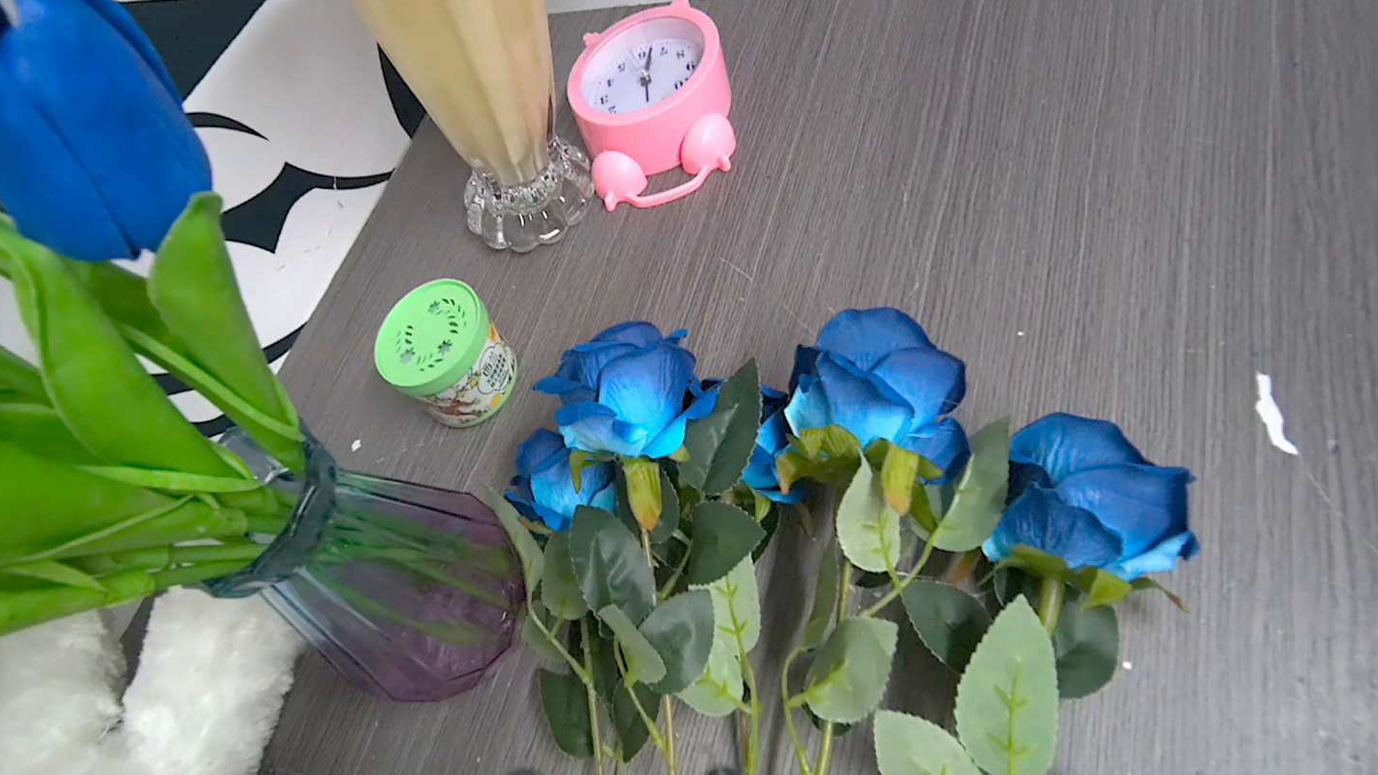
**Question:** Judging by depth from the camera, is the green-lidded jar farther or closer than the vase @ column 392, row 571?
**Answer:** Farther.

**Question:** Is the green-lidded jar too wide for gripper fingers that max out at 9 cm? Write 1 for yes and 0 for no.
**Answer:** 0

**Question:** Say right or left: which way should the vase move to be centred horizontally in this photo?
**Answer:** Right.

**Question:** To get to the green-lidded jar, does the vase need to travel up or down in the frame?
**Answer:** Up.

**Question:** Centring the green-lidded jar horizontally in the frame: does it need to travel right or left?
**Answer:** Right.

